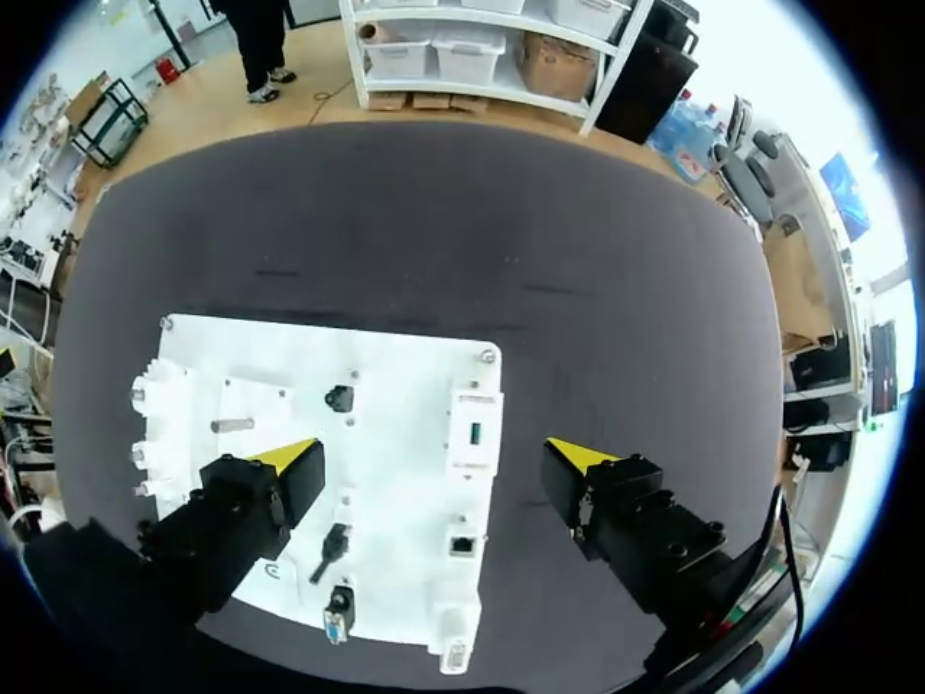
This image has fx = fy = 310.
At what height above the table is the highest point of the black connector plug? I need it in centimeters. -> 5.0
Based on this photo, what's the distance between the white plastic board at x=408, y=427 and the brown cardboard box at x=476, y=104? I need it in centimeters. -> 140.0
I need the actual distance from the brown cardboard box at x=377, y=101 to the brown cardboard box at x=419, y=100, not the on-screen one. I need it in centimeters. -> 19.3
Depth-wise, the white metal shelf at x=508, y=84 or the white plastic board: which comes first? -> white plastic board
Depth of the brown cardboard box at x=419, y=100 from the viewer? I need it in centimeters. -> 107.4
